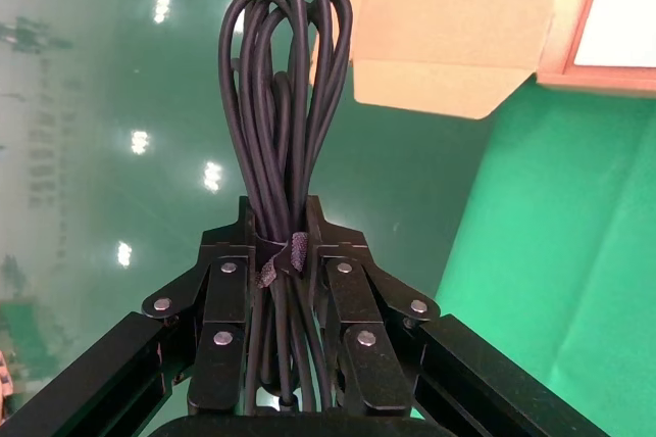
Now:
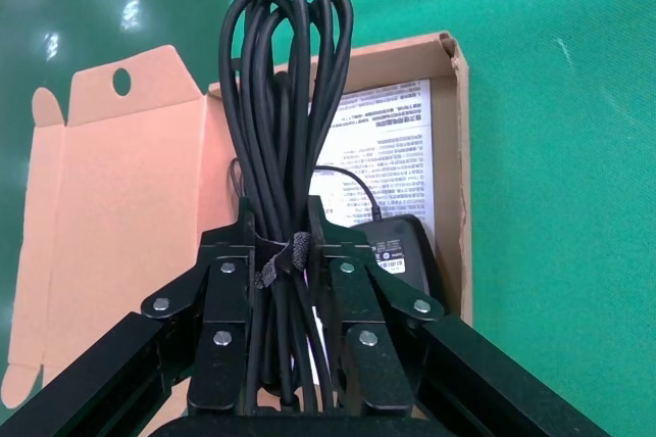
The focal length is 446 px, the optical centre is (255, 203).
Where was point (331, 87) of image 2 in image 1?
moved
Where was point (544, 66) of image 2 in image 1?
out of view
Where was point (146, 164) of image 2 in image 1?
out of view
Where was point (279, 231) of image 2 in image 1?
moved
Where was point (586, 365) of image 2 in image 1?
out of view
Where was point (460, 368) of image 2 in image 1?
on the gripper
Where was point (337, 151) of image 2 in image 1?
out of view
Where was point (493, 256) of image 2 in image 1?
out of view
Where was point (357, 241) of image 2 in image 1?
on the gripper
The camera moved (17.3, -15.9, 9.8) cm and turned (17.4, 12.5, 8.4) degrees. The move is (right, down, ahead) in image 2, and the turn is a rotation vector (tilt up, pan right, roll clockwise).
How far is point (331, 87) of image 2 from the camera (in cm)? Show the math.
Match in image 1: it moved, so can't triangulate
Depth by eye ≈ 14.8 cm
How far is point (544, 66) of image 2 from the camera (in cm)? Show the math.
Match in image 1: out of view, so can't triangulate
Depth by eye ≈ 24.7 cm
